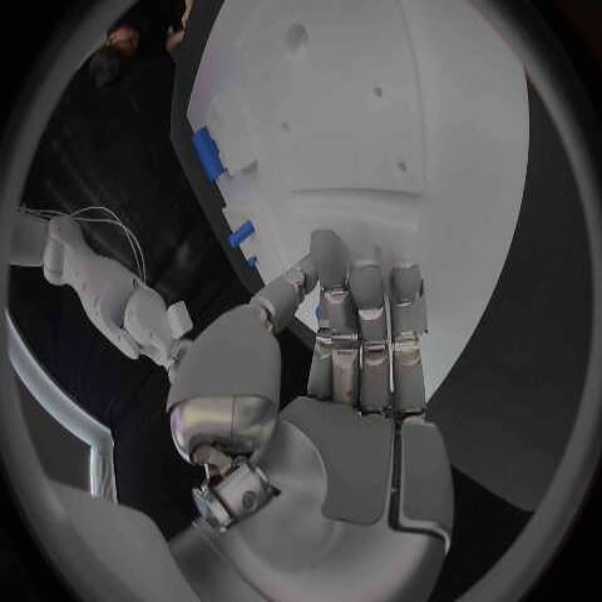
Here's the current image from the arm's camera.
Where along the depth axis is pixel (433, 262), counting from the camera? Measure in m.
0.088 meters

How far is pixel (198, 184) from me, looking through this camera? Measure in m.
0.393 meters

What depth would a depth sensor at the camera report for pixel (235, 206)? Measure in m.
0.242 meters

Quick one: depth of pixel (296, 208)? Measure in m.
0.149 meters

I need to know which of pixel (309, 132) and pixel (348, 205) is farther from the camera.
Pixel (348, 205)

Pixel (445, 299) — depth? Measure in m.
0.093 meters

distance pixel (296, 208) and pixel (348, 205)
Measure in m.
0.055 meters

